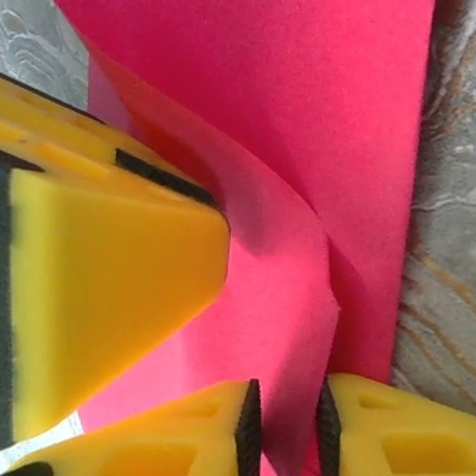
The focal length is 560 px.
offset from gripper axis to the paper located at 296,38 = right: 0.1 cm, up: 5.7 cm
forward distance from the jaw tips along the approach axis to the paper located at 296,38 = 1.9 cm
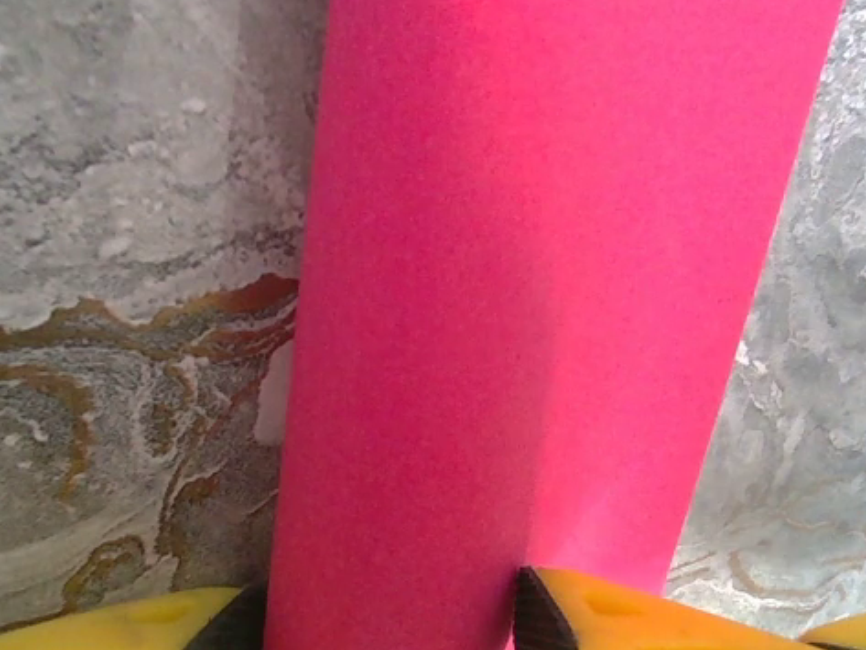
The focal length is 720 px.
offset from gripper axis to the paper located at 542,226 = right: 1.9 cm, up: 4.7 cm
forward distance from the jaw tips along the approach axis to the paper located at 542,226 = 1.2 cm
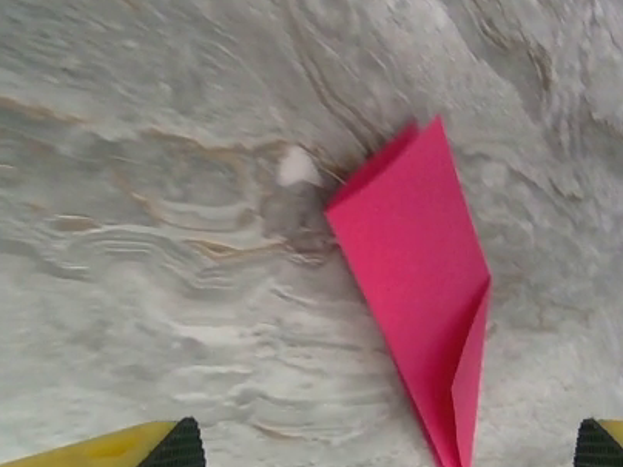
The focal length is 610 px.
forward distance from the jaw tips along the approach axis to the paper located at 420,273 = 19.2 cm
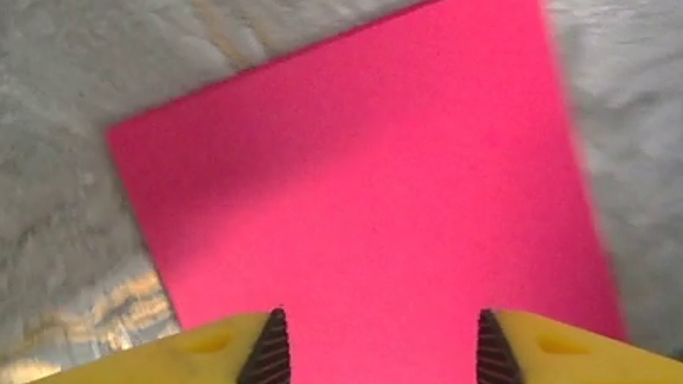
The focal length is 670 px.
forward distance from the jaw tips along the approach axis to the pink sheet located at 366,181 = 4.1 cm
